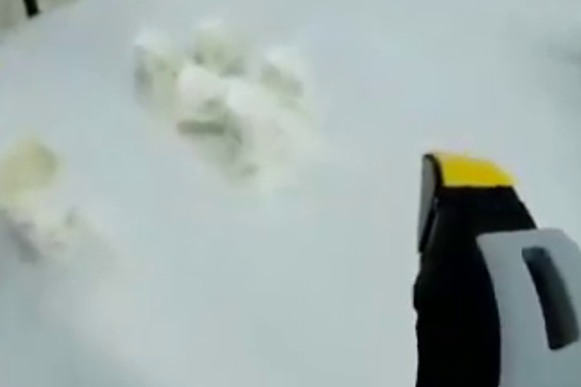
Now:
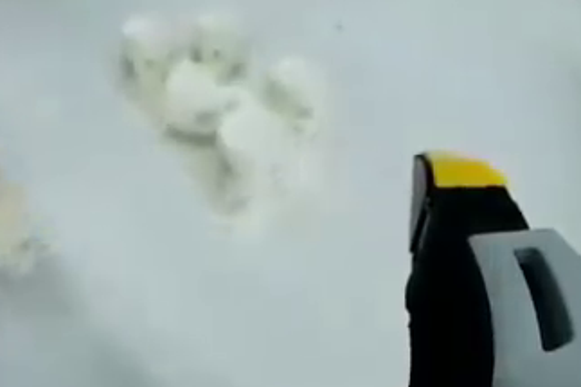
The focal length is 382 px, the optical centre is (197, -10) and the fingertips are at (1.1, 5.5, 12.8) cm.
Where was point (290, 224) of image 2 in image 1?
[297, 188]
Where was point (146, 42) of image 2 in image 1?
[156, 48]
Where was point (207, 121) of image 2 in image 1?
[215, 107]
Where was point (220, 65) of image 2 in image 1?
[221, 65]
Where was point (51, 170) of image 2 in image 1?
[78, 169]
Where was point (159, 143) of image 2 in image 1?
[171, 138]
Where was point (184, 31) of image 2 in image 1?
[187, 41]
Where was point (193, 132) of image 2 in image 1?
[202, 122]
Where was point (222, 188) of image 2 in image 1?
[232, 166]
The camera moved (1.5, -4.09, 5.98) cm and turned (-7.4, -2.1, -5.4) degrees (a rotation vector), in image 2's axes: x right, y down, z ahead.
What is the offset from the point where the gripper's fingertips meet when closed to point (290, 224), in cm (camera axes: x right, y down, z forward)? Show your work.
In image 1: (297, 188)
Lens distortion: too large to triangulate
Depth by eye ~ 25.2 cm
Right of the camera ~ 7.3 cm
Down from the camera ~ 18.3 cm
From the fingertips = (right, down, depth) - fingertips = (7.3, 18.3, 25.2) - (1.1, 5.5, 12.8) = (6.2, 12.8, 12.4) cm
Between the fingers? no
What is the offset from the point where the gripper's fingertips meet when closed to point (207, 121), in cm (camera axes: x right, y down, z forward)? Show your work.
In image 1: (215, 107)
Lens distortion: small
Without the rotation = (215, 107) rotated by (7.4, 2.1, 5.4) degrees = (220, 57)
Parallax in y = 57 - 121 = -64 px
Pixels from centre = 57 - (-10) = 67 px
Depth = (focal length * move down - pixels from centre * move ahead) / parallax = (382 * (-4.09) - 67 * 5.98) / (-64) = (-1562.38 - 400.66) / (-64) = -1963.04 / (-64) = 30.7 cm
Right of the camera ~ 0.8 cm
Down from the camera ~ 11.0 cm
From the fingertips = (right, down, depth) - fingertips = (0.8, 11.0, 30.7) - (1.1, 5.5, 12.8) = (-0.3, 5.5, 17.9) cm
Between the fingers? no
